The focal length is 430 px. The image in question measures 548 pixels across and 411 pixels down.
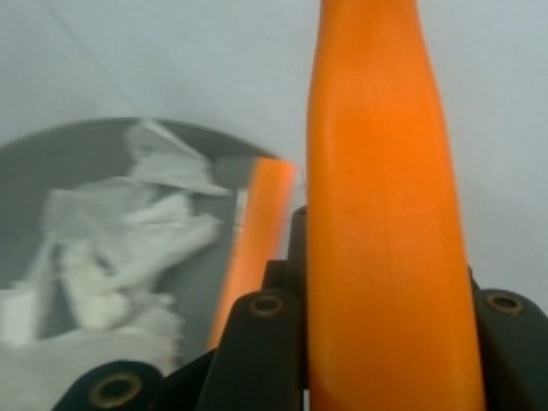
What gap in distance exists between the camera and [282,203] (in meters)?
0.189

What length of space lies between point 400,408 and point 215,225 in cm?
14.5

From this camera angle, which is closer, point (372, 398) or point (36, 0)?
point (372, 398)

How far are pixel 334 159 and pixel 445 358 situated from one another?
0.124 ft

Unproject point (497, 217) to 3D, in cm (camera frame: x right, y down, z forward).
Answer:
(9.2, 0.5, 16.9)

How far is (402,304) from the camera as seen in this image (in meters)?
0.066

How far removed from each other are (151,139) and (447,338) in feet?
0.618

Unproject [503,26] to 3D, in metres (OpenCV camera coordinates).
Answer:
(0.117, -0.092, 0.210)

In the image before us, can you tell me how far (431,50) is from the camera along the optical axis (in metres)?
0.213

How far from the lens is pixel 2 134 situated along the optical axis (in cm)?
25.3

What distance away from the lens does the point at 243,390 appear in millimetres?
58

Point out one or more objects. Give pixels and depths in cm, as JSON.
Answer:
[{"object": "orange brush", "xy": [382, 223], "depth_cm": 7.1}]

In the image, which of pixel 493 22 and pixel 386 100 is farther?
pixel 493 22

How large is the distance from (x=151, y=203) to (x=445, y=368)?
0.555 ft

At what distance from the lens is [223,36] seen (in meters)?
0.249

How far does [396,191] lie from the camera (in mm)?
72

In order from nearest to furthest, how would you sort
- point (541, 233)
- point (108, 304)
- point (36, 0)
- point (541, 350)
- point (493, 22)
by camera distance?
point (541, 350) < point (541, 233) < point (108, 304) < point (493, 22) < point (36, 0)

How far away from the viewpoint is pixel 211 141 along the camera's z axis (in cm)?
21.8
